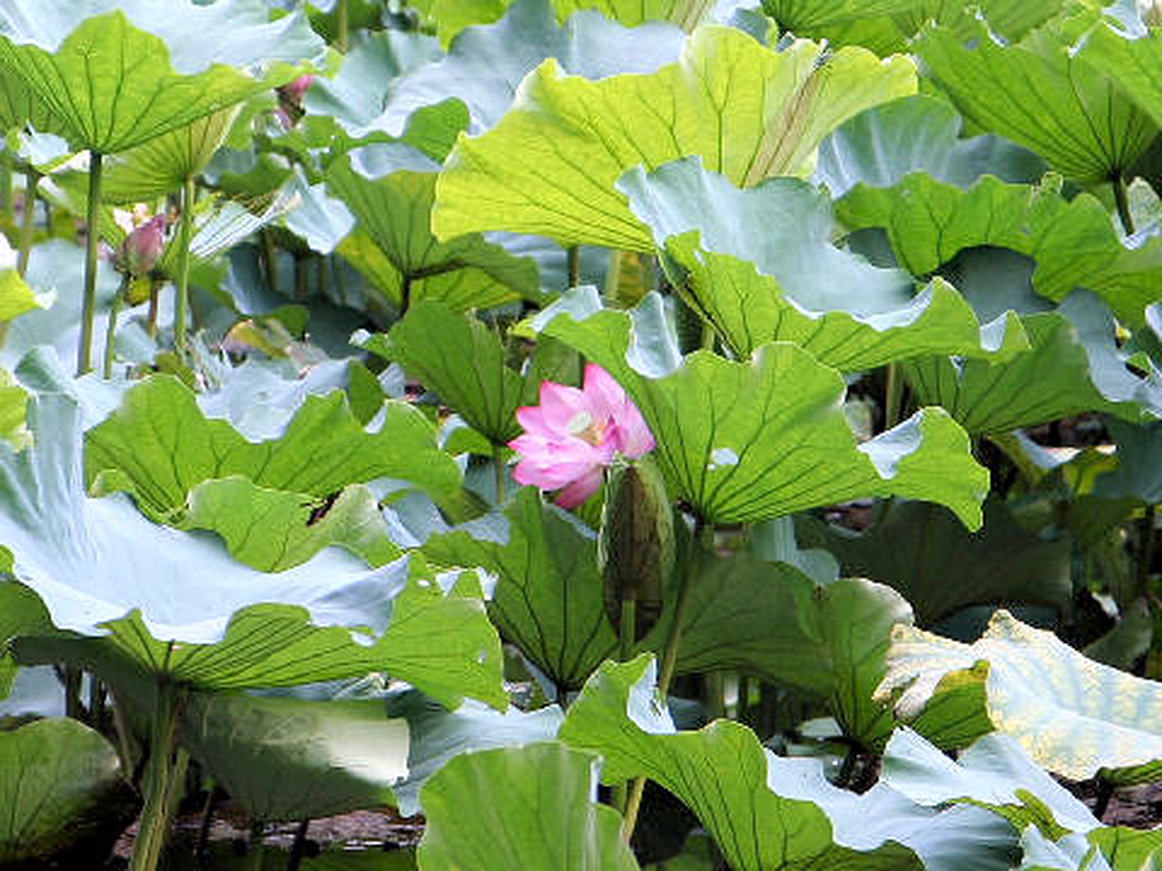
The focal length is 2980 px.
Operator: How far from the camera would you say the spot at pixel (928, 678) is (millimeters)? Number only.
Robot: 3001
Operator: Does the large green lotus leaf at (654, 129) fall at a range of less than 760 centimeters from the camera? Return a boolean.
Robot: True
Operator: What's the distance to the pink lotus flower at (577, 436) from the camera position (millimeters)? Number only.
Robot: 3225
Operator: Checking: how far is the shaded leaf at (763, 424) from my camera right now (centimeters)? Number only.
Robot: 296.3
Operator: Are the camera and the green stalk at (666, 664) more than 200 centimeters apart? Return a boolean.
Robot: True
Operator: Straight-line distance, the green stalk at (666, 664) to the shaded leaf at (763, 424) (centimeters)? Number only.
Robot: 30.5
